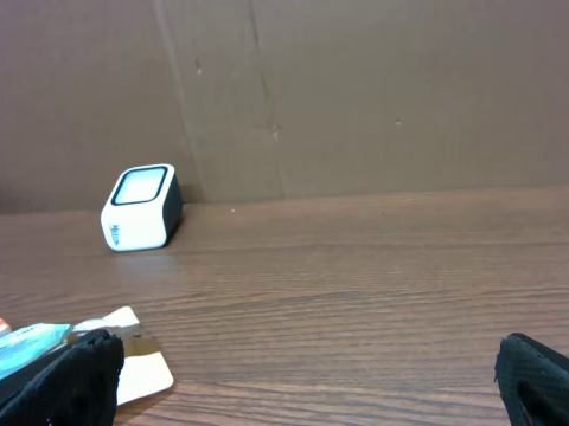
- Say whether the arm needs to shift left or right to align with the teal packet.
- Hmm, left.
- How much more must the gripper move forward for its fingers to be level with the teal packet?
- 0.162 m forward.
- Homework: in the wrist camera image, how far above or below the gripper axis is the teal packet?
- You need 0.165 m down.
